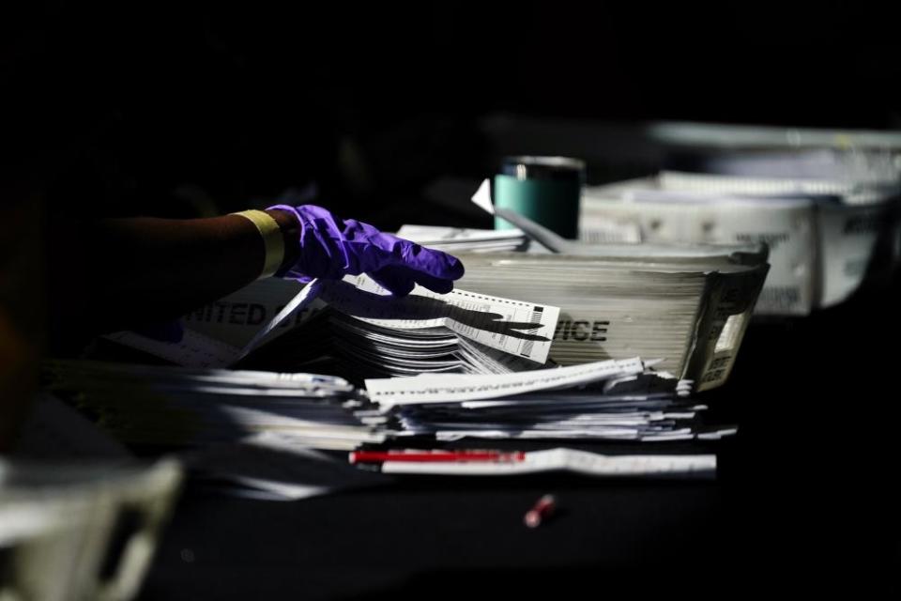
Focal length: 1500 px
What's the distance to the red pen at (x=436, y=455) from the camera position in feet? No need to be exact.
4 feet
Of the teal cup at (x=542, y=192) and the gold bracelet at (x=267, y=239), which one is farther from the camera?
the teal cup
Tell me the distance between the camera and the pile of documents at (x=543, y=406). Use feet. No need to be exact.
4 feet
how far away is the purple latex glove at (x=365, y=254) from the camera in this shot
Use feet. No need to be exact.
4 feet
What distance is point (x=404, y=469) from the camera at in feet? No need to be exact.
4 feet
Would you say point (x=813, y=224) or point (x=204, y=482) is farther from the camera?
point (x=813, y=224)
